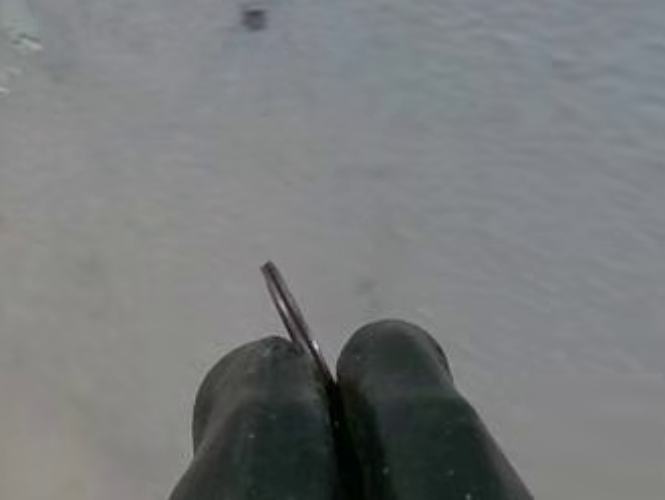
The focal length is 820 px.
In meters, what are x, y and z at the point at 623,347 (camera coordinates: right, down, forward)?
(0.067, 0.023, 0.194)

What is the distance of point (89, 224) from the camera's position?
1.006 feet

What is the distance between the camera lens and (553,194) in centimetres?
18.8

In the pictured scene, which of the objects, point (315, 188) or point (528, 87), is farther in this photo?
point (315, 188)

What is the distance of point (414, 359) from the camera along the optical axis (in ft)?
0.29

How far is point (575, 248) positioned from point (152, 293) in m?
0.16

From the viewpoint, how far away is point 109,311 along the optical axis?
32.2 cm

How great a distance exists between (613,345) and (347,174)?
80 millimetres

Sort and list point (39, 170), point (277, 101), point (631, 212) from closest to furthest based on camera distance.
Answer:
point (631, 212) → point (277, 101) → point (39, 170)

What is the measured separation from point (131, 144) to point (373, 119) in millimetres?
100

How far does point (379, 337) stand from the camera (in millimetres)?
94

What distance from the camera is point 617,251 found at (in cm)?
18.5

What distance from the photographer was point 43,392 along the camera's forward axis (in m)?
0.39

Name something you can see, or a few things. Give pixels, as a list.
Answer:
- thin metal key ring [291, 315]

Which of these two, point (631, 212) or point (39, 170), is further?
point (39, 170)

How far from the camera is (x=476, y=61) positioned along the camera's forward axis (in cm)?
18.5

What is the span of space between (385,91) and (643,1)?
62 mm

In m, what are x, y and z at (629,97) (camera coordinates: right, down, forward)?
(0.058, -0.030, 0.169)
